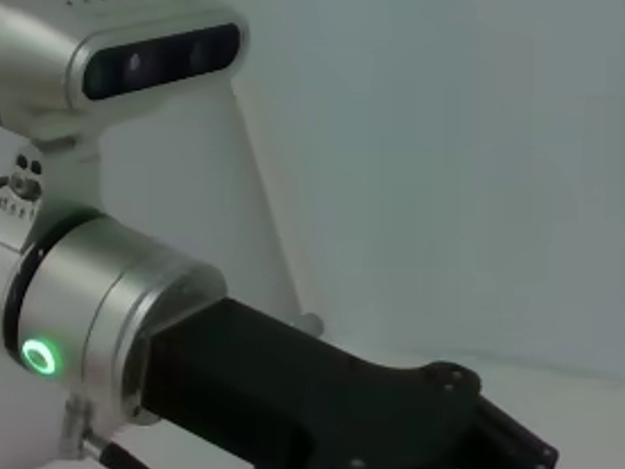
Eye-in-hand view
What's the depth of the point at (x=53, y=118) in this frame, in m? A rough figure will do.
0.45 meters
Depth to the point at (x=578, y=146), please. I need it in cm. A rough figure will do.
74 centimeters
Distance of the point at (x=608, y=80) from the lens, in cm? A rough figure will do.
70 centimeters
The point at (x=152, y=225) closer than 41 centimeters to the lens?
no
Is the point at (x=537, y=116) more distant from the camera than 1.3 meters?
no
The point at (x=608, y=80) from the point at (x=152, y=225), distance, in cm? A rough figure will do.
42 centimeters
